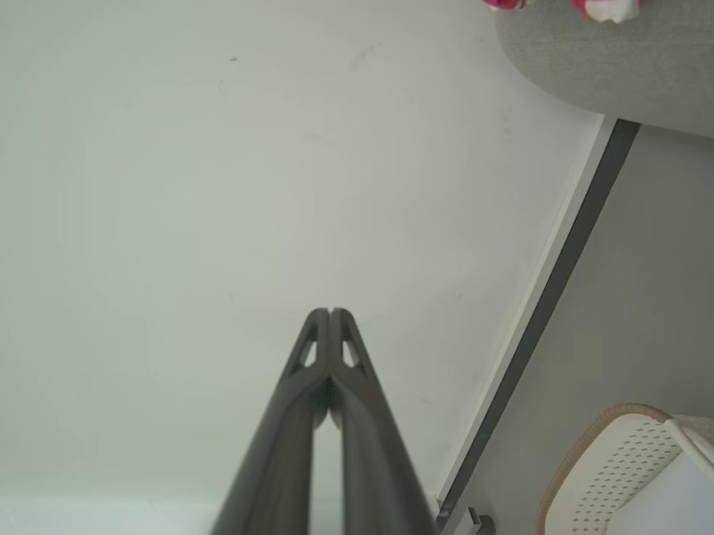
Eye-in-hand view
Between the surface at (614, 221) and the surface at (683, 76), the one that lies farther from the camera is the surface at (614, 221).
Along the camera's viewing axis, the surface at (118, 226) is 545 mm out.
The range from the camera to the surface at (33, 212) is 516 mm.
